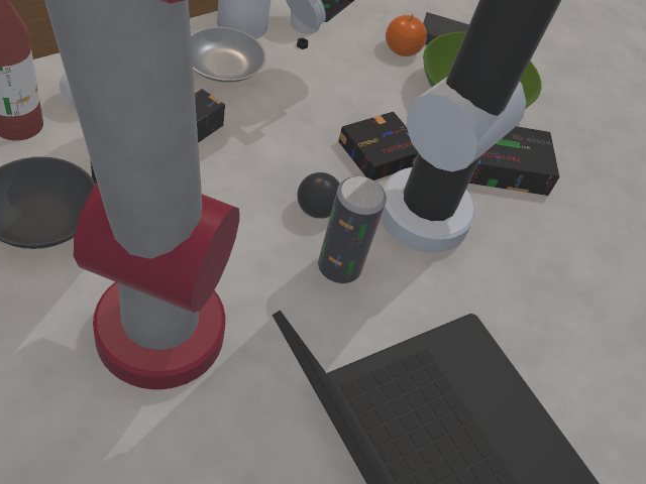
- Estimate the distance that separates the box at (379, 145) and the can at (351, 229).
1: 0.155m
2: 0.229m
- 2
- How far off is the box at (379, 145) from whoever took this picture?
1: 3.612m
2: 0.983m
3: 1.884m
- 2
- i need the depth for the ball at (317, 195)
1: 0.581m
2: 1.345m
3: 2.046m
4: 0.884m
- 4
